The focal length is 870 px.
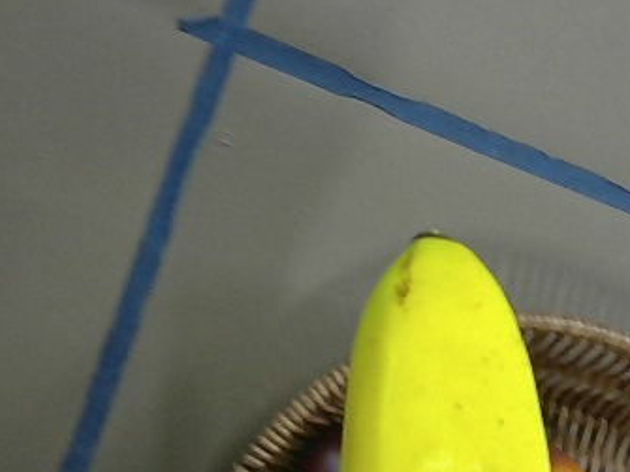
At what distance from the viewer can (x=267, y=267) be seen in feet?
1.090

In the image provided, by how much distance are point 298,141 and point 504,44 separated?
0.091 metres

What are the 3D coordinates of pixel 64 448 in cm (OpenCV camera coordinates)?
(-9.2, 7.9, 32.2)

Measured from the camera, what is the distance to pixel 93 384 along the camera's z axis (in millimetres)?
323

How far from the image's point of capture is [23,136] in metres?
0.314

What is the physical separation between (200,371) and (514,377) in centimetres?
20.2

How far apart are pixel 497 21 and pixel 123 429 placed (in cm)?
21.3

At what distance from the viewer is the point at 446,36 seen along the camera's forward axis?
1.114 ft

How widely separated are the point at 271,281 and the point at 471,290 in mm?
179

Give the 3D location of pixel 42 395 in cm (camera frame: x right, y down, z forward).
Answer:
(-9.9, 5.9, 32.0)

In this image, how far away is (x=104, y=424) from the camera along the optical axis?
32.4 cm

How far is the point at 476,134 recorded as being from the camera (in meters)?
0.344

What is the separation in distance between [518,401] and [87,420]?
0.221 m

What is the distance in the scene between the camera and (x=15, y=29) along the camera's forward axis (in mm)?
312

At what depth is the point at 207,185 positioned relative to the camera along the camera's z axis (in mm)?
327

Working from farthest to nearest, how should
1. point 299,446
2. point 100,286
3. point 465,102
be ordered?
point 465,102 → point 100,286 → point 299,446

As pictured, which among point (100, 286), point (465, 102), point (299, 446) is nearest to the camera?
point (299, 446)

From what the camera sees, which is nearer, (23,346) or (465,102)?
(23,346)

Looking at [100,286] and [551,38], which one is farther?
[551,38]

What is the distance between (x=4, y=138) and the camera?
313mm

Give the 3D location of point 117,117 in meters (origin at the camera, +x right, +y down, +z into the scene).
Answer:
(-0.071, -0.042, 0.319)

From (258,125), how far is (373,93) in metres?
0.046
